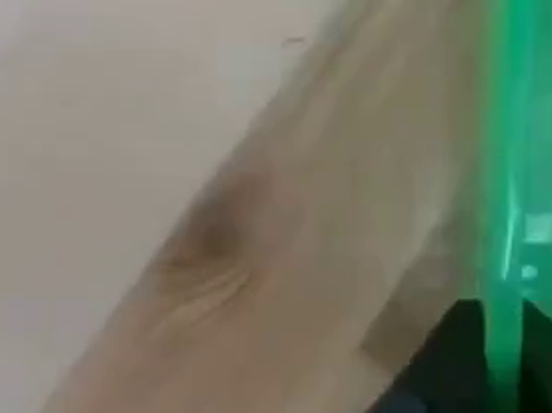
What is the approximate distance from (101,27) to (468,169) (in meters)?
0.083

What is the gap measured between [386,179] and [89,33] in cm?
6.8

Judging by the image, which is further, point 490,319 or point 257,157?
point 257,157

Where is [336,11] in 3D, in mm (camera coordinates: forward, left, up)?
(146, -14, 43)

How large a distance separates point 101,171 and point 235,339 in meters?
0.044

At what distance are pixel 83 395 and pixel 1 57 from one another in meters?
0.068

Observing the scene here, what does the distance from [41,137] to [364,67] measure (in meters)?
0.067

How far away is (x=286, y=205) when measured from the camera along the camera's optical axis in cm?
14.2

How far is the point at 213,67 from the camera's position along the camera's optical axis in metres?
0.144

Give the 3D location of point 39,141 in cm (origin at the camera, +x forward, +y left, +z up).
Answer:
(14.1, 4.5, 1.3)

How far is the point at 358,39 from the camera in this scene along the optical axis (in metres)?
0.145

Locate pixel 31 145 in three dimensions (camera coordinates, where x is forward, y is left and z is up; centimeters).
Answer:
(14.1, 4.7, 1.2)

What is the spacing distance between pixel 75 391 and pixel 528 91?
0.115 meters

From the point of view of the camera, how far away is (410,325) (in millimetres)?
142

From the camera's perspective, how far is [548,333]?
0.273 ft

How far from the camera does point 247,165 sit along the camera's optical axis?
0.468 ft

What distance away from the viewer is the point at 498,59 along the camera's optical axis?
5.75 inches

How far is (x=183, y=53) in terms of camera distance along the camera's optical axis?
0.143m

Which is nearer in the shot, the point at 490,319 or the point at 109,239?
the point at 490,319

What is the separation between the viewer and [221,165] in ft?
0.467
